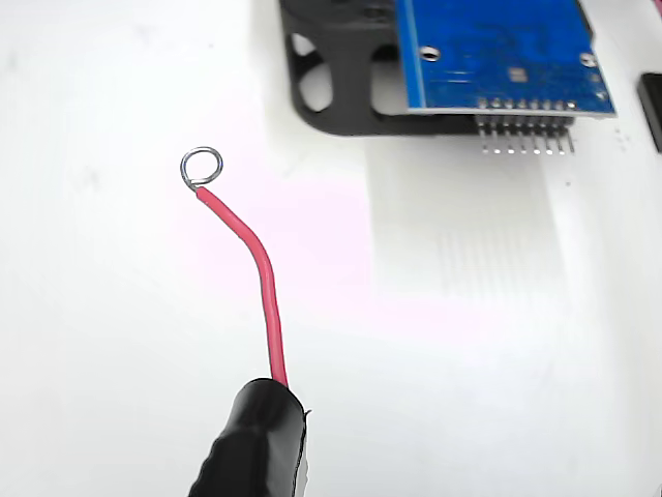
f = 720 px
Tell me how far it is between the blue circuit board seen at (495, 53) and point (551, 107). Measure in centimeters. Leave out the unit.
3.8

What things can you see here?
Red wire with metal loop, black holder, blue circuit board, metal pins, black frame-like part

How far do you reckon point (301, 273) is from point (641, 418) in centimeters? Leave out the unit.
17.0

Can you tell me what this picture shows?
A red wire ending in a bare metal loop sticks out of a black holder over a white surface, with a blue circuit board on a black part nearby.

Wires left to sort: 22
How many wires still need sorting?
There are 22 wires left to sort.

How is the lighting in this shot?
Bright, with a washed-out white background

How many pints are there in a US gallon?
There are 8 pints in a US gallon.

